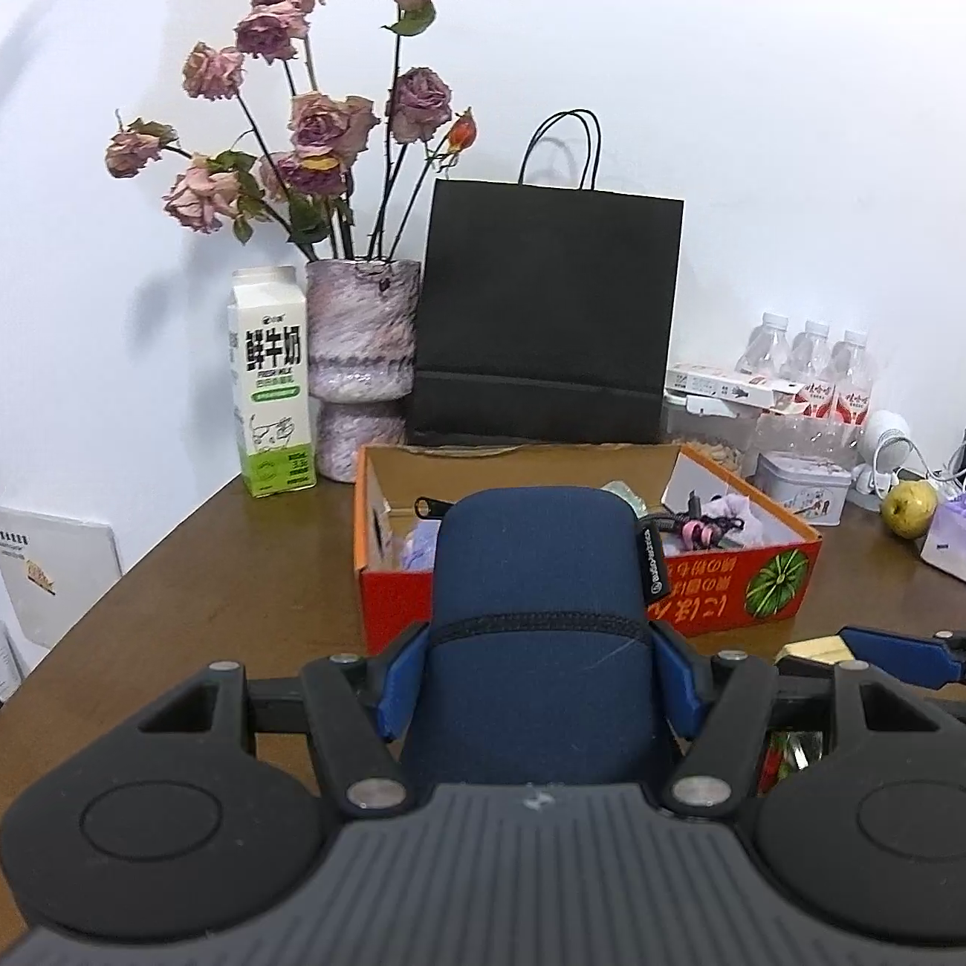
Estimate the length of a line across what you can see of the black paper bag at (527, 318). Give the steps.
Real size ~ 25.3 cm
Endpoints: (418, 308), (670, 332)
Apparent size = sqrt((670 - 418)**2 + (332 - 308)**2) = 253 px
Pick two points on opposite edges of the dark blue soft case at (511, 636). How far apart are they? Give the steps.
Real size ~ 5.5 cm
Endpoints: (429, 639), (651, 633)
Apparent size = sqrt((651 - 429)**2 + (639 - 633)**2) = 222 px
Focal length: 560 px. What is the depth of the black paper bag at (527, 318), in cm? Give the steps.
Distance from the camera = focal length * real size / apparent size = 560 * 25.3 / 253 = 56.0 cm
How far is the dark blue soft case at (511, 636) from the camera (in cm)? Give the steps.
Distance from the camera = focal length * real size / apparent size = 560 * 5.5 / 222 = 13.9 cm
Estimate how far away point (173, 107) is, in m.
0.494
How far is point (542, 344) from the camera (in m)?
0.540
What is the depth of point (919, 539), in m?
0.553
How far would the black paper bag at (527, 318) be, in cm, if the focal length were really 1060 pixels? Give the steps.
Distance from the camera = focal length * real size / apparent size = 1060 * 25.3 / 253 = 106.0 cm
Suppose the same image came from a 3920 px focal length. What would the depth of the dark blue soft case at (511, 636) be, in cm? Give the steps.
Distance from the camera = focal length * real size / apparent size = 3920 * 5.5 / 222 = 97.1 cm
